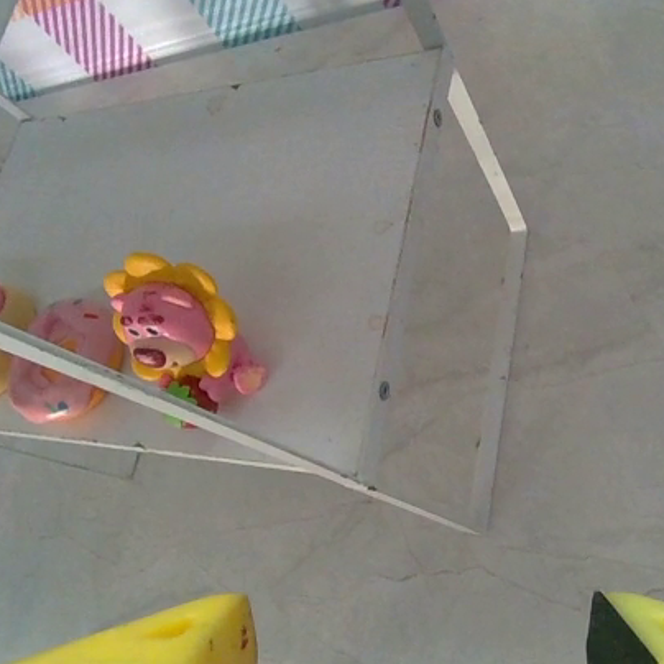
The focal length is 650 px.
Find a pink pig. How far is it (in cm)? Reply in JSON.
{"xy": [165, 327], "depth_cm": 23.2}
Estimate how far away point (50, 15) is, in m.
0.627
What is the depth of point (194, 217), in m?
0.317
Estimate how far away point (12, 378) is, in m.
0.301
